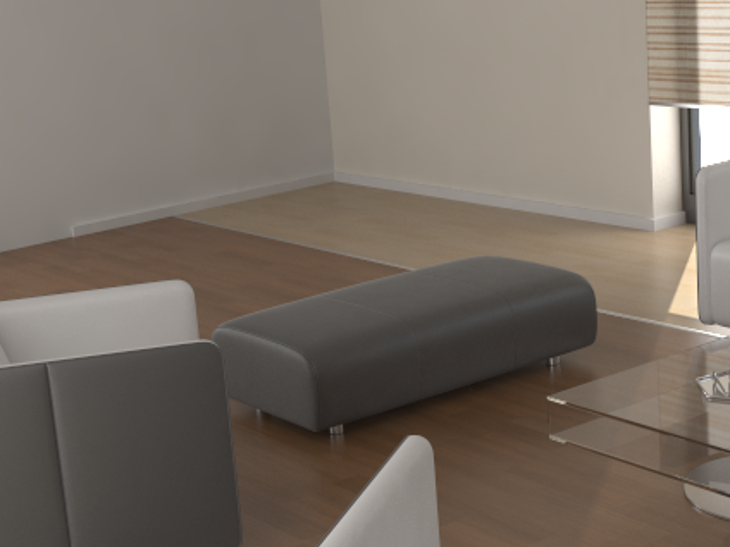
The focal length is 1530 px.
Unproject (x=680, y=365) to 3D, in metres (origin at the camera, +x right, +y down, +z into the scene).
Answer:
(0.94, 0.28, 4.65)

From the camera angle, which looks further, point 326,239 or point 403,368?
point 326,239

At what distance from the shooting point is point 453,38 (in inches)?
342

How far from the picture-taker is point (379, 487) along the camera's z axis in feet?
9.51

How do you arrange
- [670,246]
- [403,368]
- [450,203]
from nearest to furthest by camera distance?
[403,368] → [670,246] → [450,203]

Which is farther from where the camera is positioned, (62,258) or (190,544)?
(62,258)

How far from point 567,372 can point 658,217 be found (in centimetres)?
234

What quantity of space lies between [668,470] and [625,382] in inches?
17.8

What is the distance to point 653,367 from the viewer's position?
465 cm

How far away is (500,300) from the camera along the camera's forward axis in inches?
214

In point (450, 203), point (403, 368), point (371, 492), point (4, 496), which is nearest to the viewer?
point (371, 492)

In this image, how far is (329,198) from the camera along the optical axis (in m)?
9.28

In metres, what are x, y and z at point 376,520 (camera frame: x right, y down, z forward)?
(0.02, 0.45, 2.81)

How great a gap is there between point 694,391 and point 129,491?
162 cm

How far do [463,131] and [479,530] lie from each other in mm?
4734

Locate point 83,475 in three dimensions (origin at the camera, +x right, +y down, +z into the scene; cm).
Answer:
(-74, 53, 397)

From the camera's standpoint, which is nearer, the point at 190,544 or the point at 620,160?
the point at 190,544

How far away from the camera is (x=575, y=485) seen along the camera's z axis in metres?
4.57

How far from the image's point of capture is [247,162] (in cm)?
945

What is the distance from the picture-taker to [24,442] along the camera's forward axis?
392 centimetres

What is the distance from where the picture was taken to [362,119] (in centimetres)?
951

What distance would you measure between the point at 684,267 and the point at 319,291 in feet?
5.41

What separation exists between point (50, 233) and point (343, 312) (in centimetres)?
379
